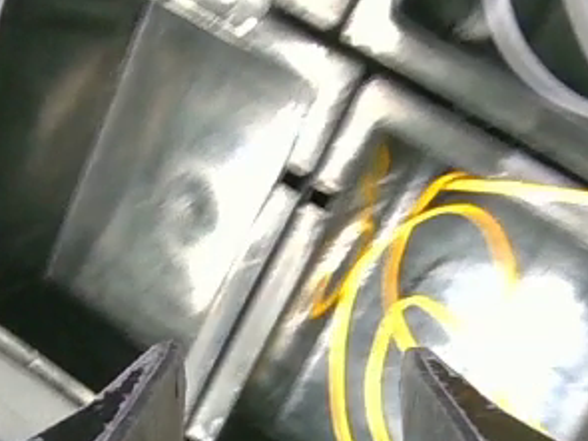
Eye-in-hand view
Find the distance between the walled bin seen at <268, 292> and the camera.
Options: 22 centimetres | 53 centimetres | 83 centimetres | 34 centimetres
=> 22 centimetres
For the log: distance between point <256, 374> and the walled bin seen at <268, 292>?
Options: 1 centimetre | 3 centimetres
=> 3 centimetres
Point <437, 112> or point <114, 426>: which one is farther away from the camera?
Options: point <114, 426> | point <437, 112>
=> point <437, 112>
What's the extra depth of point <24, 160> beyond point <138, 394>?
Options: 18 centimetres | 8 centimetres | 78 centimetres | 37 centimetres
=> 18 centimetres
